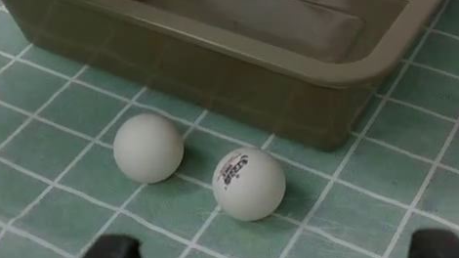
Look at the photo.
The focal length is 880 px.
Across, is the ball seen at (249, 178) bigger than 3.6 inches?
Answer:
no
